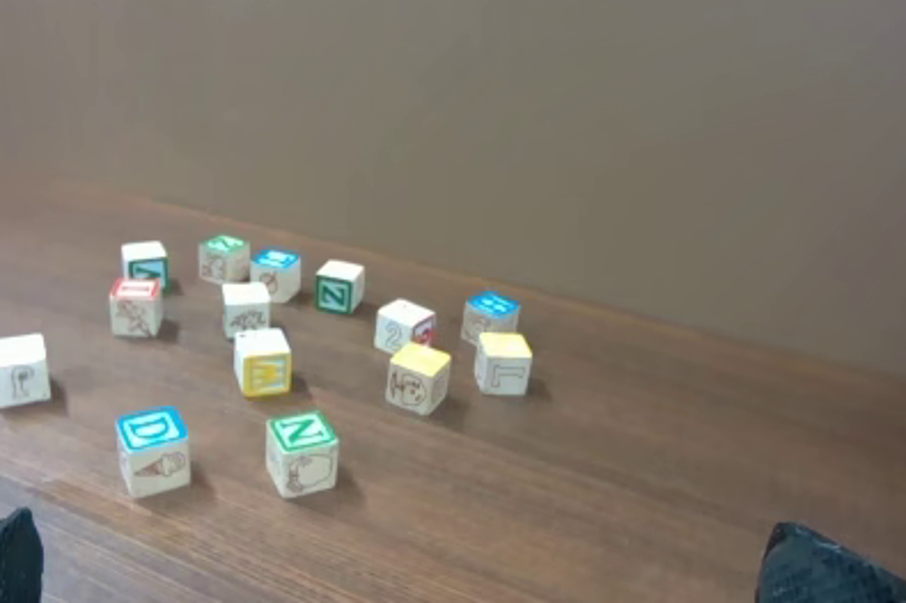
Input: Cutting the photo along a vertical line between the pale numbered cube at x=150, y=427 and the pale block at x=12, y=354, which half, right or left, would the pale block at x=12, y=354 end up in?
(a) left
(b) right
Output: (a)
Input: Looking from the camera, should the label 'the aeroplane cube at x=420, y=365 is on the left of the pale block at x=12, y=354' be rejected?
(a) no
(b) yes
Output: (b)
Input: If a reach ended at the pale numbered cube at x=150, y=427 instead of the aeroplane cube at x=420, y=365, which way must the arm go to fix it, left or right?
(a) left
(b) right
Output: (b)
